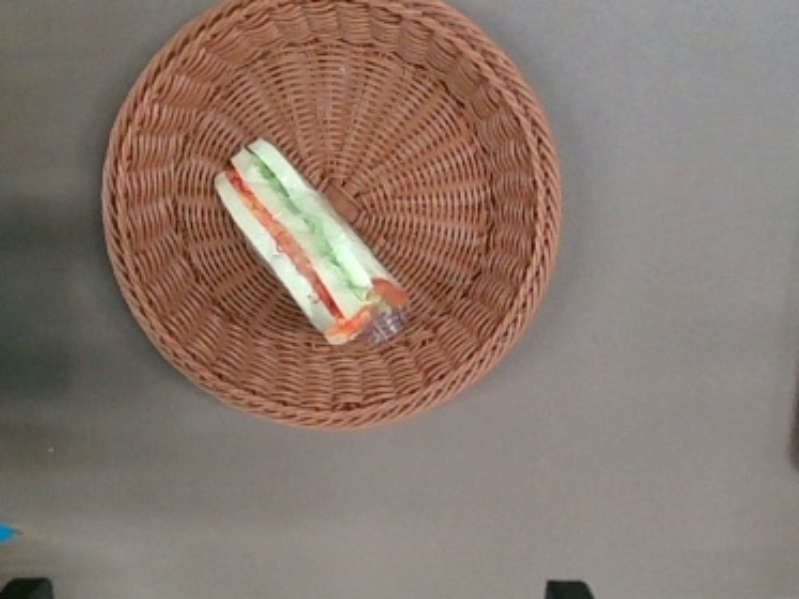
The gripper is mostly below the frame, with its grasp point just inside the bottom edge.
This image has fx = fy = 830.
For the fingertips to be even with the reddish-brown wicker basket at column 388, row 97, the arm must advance 0.41 m.
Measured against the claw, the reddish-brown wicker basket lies right.
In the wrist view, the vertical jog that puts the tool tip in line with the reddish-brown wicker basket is 0.14 m up.
